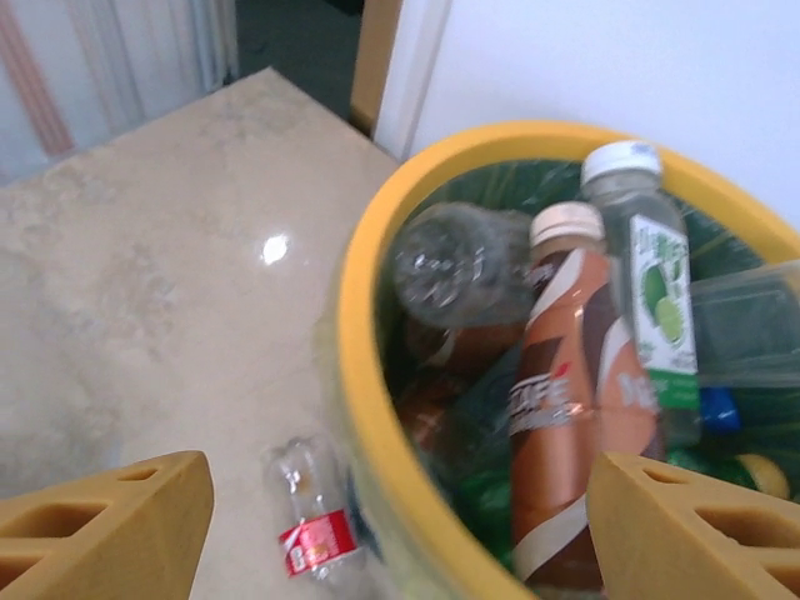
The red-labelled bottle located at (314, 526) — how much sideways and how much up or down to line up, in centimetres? 6.5 to the left and 24.7 down
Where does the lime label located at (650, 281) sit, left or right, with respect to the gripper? right
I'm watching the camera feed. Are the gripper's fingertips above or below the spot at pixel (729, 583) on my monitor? above
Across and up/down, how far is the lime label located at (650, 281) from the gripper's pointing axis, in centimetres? 12.0 to the right and 2.8 down
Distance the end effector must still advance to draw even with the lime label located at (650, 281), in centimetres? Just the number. 14.8
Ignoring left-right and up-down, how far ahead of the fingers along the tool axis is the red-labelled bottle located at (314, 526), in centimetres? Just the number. 18.1
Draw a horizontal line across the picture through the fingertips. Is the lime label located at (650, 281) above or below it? above
